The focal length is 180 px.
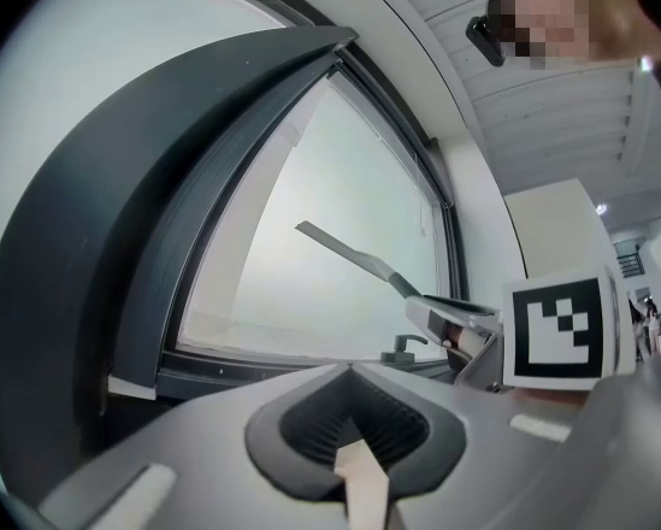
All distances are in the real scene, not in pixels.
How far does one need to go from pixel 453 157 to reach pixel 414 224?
2.605 feet

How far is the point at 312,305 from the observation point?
0.258 meters

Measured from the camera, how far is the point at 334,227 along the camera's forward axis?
322 mm

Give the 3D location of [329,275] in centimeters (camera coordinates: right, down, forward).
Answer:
(-0.2, 1.6, 29.2)

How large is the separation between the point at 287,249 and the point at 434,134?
1.448 metres

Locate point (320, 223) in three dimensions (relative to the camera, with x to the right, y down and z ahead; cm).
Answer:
(-1.7, -7.0, 30.4)

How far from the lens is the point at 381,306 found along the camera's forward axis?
36.7cm

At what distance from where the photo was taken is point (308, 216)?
290 millimetres

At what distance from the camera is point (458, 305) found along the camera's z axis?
16.9 centimetres

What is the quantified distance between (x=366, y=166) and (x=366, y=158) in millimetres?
35

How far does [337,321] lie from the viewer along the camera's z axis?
0.282m

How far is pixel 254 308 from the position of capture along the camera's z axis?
205mm

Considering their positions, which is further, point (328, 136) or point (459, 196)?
point (459, 196)

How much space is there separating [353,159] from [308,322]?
0.392m

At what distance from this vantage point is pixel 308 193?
0.981ft

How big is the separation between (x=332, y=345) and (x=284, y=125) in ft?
1.264

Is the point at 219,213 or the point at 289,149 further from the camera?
the point at 289,149

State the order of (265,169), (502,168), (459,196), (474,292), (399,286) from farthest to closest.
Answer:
(502,168) > (459,196) > (474,292) > (265,169) > (399,286)

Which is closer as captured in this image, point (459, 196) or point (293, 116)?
point (293, 116)

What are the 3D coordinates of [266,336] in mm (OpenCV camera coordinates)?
(-78, 85, 205)

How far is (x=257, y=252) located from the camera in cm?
22.2

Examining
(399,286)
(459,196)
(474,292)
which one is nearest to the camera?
(399,286)

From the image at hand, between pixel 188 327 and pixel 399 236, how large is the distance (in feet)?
1.646
